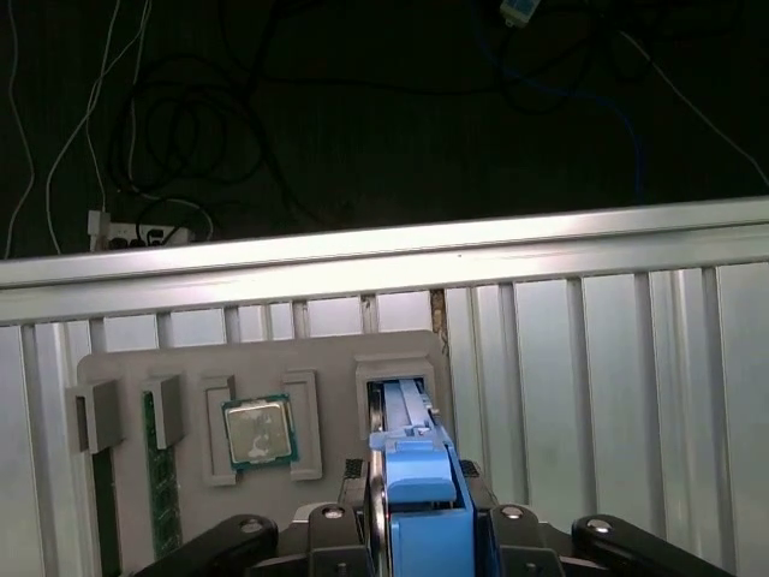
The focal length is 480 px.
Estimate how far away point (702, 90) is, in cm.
111.1
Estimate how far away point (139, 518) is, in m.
0.268
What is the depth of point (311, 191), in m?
1.107
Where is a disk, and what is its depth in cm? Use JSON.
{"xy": [415, 493], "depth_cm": 12.1}
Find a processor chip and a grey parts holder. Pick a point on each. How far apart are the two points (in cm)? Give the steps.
Processor chip: pixel (258, 430), depth ≈ 25.7 cm
Grey parts holder: pixel (325, 355), depth ≈ 26.9 cm
Gap in the image plane ≈ 5.2 cm
Depth gap = 26.9 − 25.7 = 1.2 cm
Straight-line distance = √(gap in the image plane² + depth gap²) = √(5.2² + 1.2²) = 5.3 cm
